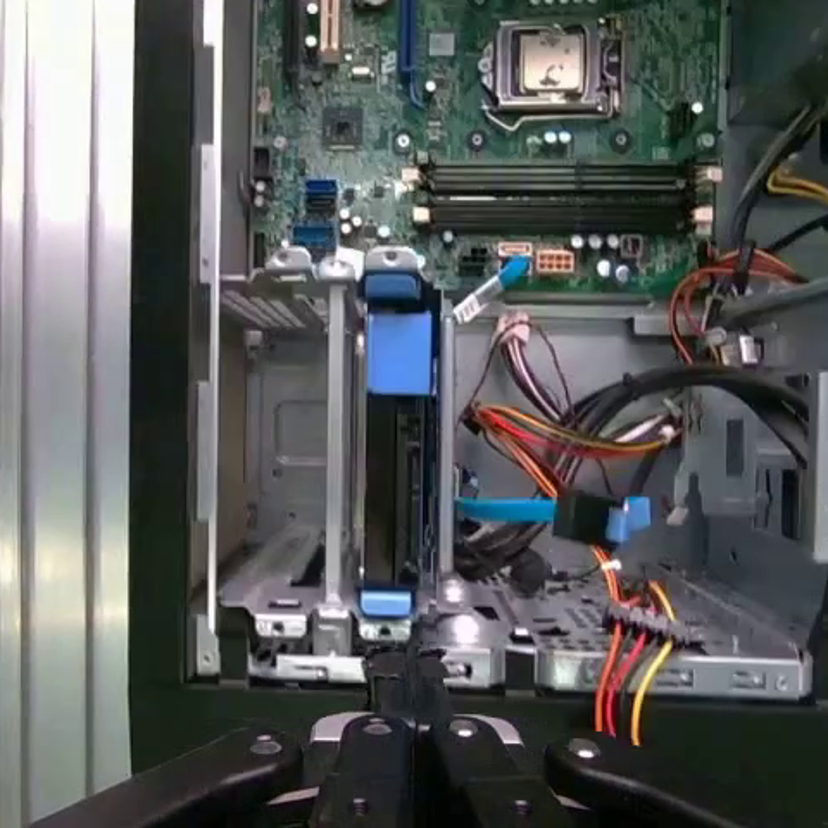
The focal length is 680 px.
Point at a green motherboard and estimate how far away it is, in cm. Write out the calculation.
Location: (375, 90)
Edges: (255, 141), (720, 148)
Apparent span = sqrt((720 - 255)^2 + (148 - 141)^2) = 465 px
True span ≈ 24.7 cm
Distance from the camera = focal length * true span / apparent span = 680 * 24.7 / 465 = 36.1 cm
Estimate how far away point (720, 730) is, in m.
0.207
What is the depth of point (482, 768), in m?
0.101
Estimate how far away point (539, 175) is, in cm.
35.6
